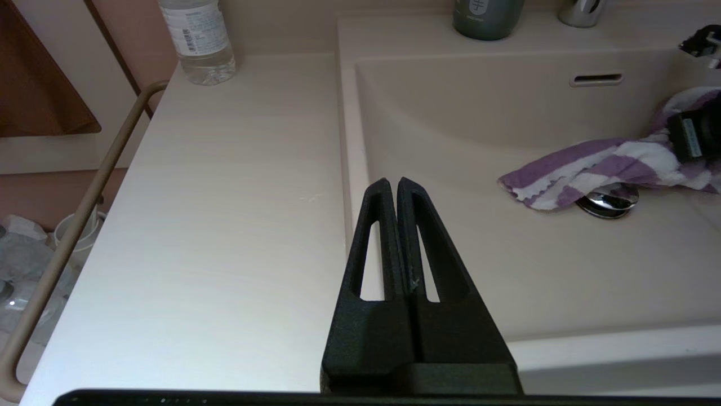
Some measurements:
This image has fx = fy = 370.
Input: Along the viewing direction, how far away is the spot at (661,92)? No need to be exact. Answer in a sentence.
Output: The z-distance from the camera to the spot at (661,92) is 441 millimeters.
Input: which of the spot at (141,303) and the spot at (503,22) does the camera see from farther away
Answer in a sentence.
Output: In terms of distance to the camera, between the spot at (141,303) and the spot at (503,22) the larger belongs to the spot at (503,22).
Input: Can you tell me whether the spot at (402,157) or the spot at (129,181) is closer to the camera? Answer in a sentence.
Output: From the camera's viewpoint, the closer of the spot at (402,157) and the spot at (129,181) is the spot at (129,181).
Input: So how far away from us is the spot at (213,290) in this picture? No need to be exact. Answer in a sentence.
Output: The z-distance from the camera to the spot at (213,290) is 292 millimeters.
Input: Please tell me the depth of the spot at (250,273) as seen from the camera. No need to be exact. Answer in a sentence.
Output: The spot at (250,273) has a depth from the camera of 302 millimeters.
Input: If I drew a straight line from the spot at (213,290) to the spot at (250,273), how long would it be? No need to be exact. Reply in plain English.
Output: Straight-line distance, the spot at (213,290) to the spot at (250,273): 31 millimeters.
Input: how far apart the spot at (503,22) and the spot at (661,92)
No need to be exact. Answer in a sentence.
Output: Taking depth into account, the spot at (503,22) and the spot at (661,92) are 220 millimeters apart.
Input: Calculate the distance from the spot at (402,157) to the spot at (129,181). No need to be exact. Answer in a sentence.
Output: Between the spot at (402,157) and the spot at (129,181), the distance is 290 millimeters.
